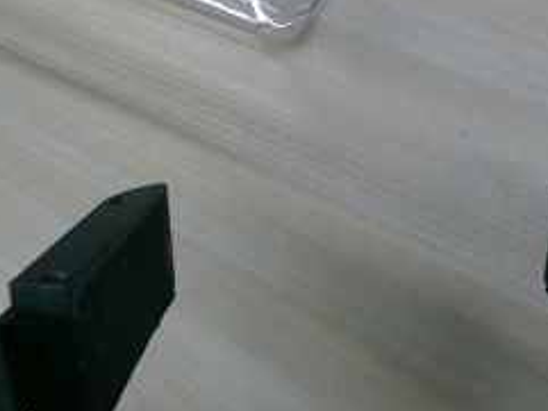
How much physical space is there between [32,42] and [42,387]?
153 millimetres

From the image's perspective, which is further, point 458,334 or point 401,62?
point 401,62

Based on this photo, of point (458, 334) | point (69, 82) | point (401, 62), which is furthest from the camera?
point (69, 82)

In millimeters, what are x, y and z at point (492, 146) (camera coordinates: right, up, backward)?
(64, 17, -138)

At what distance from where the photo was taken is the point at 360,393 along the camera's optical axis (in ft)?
0.435

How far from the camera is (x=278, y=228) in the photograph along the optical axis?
0.148 m

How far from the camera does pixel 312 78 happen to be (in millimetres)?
156

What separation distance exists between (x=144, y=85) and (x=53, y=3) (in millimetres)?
54

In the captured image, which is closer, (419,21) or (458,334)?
(458,334)

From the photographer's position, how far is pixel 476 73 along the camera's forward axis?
0.471ft

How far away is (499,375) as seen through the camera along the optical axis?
0.411 feet

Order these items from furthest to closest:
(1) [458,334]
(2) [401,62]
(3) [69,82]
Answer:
(3) [69,82] > (2) [401,62] > (1) [458,334]

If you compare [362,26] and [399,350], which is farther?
[362,26]

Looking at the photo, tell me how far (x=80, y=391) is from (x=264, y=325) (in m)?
0.077

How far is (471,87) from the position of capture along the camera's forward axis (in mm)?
143

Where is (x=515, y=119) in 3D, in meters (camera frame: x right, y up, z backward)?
(0.071, 0.025, -0.138)

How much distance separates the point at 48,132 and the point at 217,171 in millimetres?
63

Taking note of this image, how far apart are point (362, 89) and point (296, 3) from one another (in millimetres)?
40

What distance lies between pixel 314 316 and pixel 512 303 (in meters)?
0.054

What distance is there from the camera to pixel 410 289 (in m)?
0.135

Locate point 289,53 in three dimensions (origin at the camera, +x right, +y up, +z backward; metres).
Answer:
(0.005, 0.050, -0.160)

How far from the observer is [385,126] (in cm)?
14.7

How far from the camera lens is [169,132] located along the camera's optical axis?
0.163m
